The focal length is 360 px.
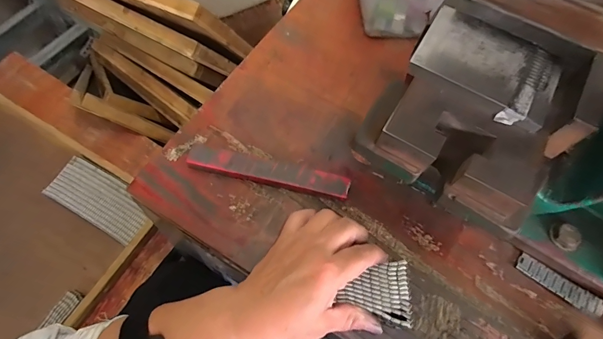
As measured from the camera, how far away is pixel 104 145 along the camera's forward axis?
59.8cm

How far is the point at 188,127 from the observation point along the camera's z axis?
35.3cm

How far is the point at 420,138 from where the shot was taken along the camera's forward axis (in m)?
0.251

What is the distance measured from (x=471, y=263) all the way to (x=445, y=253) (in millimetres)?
24

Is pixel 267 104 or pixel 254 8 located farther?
pixel 254 8

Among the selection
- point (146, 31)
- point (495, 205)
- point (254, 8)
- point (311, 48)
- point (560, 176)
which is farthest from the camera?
point (254, 8)

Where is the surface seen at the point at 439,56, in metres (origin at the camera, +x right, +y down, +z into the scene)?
(0.100, -0.082, 0.268)

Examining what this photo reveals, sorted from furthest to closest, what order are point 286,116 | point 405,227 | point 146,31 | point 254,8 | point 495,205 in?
1. point 254,8
2. point 146,31
3. point 286,116
4. point 405,227
5. point 495,205

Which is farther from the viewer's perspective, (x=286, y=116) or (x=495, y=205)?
(x=286, y=116)

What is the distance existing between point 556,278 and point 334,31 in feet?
1.113

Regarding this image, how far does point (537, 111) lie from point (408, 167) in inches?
3.68

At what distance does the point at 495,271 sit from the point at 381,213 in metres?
0.110

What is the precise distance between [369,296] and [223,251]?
0.126 metres

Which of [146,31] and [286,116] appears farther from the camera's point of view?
[146,31]

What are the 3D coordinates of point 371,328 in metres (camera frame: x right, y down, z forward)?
(0.054, 0.124, 0.276)

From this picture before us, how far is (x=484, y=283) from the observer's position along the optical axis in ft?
1.029

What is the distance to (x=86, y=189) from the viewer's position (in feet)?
1.744

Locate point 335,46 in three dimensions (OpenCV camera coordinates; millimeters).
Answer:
(39, -142, 422)

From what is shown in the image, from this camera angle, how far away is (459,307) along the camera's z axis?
11.89 inches

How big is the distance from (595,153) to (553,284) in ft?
0.383

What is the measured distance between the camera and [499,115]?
0.261 metres

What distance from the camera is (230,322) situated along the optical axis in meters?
0.239

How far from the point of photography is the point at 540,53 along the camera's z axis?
0.915 ft
